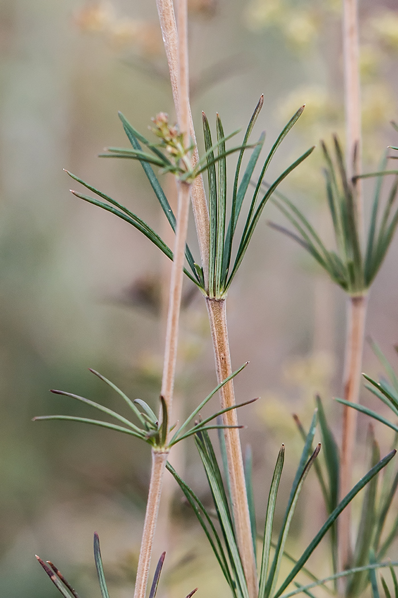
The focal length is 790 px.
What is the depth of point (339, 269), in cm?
12.2
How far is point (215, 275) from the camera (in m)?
0.093
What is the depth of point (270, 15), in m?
0.173
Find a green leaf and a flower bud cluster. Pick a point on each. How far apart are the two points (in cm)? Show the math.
Green leaf: pixel (211, 205), depth ≈ 9.3 cm
Flower bud cluster: pixel (172, 142), depth ≈ 8.3 cm
Gap across the image ≈ 0.7 cm
Depth gap = 9.3 − 8.3 = 1.0 cm
Distance = √(gap across the image² + depth gap²) = √(0.7² + 1.0²) = 1.2 cm
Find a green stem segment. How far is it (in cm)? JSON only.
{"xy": [350, 417], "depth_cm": 12.2}
